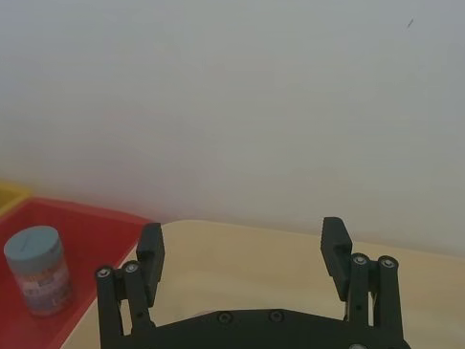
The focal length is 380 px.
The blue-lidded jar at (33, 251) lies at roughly 34.7 cm from the camera.
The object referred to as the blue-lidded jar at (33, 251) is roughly 8.8 cm long.
